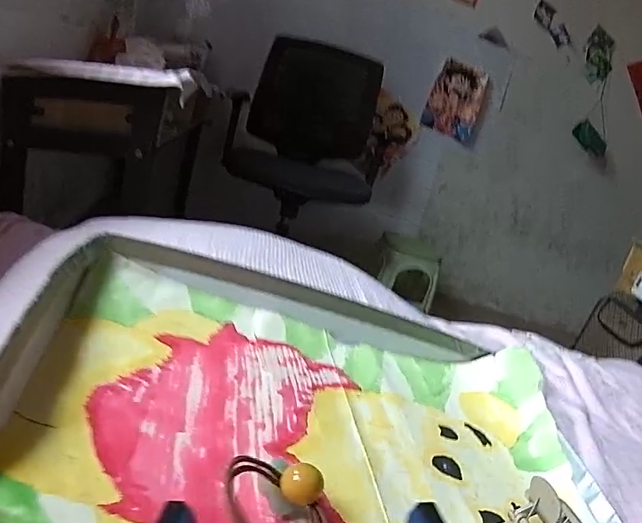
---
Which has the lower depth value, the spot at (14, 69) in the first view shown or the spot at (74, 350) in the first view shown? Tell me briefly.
The closer one is the spot at (74, 350) in the first view shown.
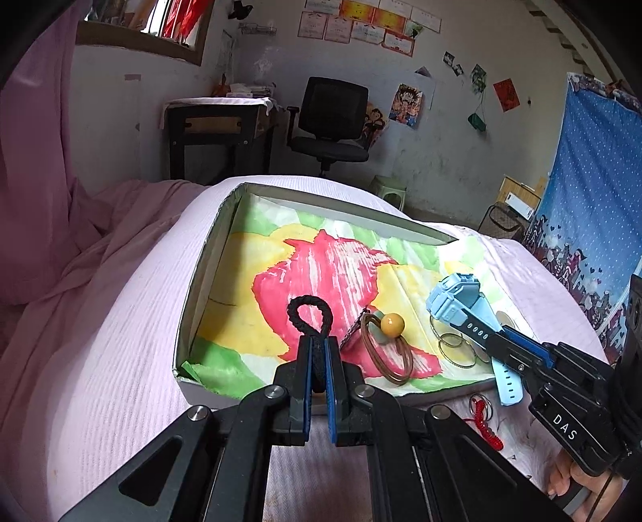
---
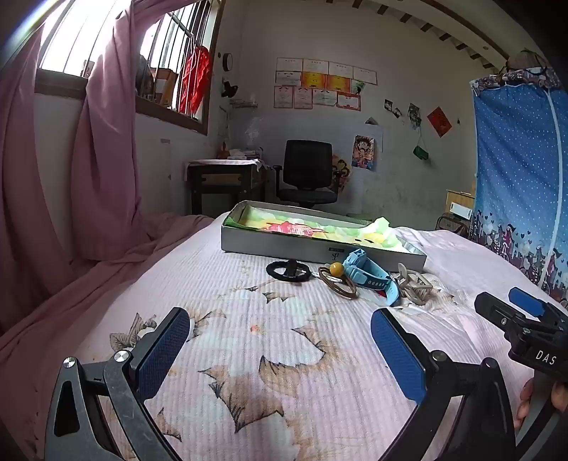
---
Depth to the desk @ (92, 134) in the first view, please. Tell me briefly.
Depth: 0.90 meters.
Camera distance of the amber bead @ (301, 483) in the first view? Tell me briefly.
Around 0.18 meters.
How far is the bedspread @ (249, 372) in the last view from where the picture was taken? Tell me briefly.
Its depth is about 0.13 meters.
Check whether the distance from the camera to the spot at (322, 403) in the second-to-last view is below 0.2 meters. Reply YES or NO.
YES
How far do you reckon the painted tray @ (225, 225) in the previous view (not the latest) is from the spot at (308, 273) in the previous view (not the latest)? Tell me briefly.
Around 0.09 meters.
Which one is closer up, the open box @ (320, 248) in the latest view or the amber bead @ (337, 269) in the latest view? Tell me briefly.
The amber bead is closer.
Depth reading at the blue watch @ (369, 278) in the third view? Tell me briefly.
Its depth is about 0.26 meters.
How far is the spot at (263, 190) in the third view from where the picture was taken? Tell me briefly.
Roughly 2.24 meters.
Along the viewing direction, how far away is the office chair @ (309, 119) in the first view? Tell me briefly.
The office chair @ (309, 119) in the first view sits about 1.82 meters away.
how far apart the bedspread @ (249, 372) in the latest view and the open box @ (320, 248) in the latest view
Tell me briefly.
approx 0.21 meters
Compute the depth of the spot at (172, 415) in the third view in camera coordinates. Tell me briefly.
Close to 0.09 meters.
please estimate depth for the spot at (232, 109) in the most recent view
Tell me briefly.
Somewhere near 1.89 meters.
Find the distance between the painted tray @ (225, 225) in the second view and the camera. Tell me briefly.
Somewhere near 0.22 meters.
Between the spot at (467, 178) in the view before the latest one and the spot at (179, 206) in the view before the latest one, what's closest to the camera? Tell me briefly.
The spot at (179, 206) in the view before the latest one is the nearer one.
